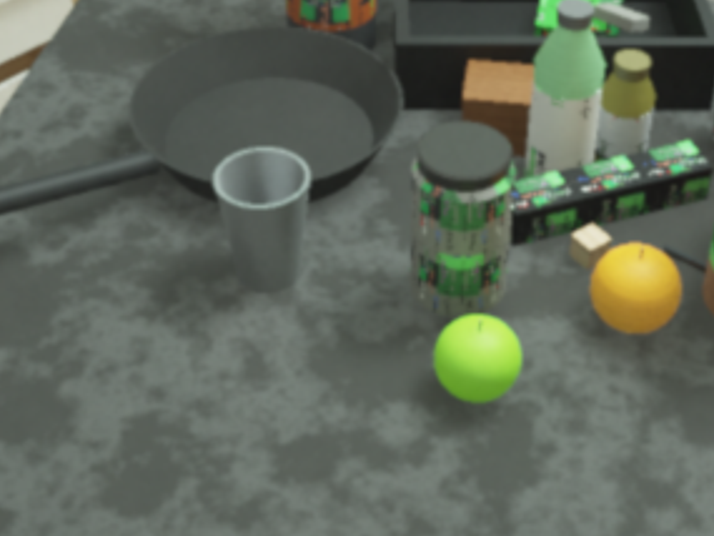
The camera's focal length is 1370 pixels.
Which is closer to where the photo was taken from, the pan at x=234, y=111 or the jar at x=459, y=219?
The jar
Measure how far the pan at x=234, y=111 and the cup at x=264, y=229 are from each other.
26.0 centimeters
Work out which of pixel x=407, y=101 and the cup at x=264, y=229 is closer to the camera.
The cup at x=264, y=229
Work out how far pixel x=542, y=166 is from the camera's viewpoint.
116.1 centimeters
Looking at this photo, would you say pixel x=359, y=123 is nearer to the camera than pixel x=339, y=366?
No
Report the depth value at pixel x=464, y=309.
105.9 centimeters
